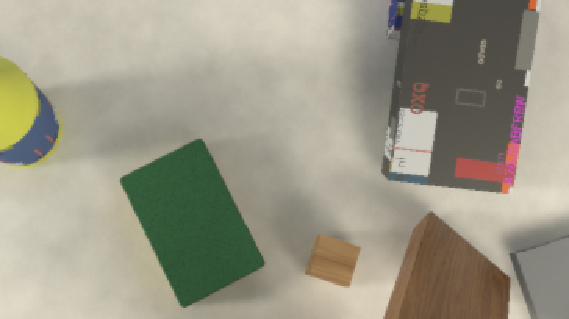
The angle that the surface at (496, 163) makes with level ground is 17 degrees.
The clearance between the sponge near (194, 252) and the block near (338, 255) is 1.2 inches.
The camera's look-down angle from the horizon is 82 degrees.
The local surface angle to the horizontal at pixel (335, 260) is 0 degrees.
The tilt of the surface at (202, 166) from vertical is 90 degrees.
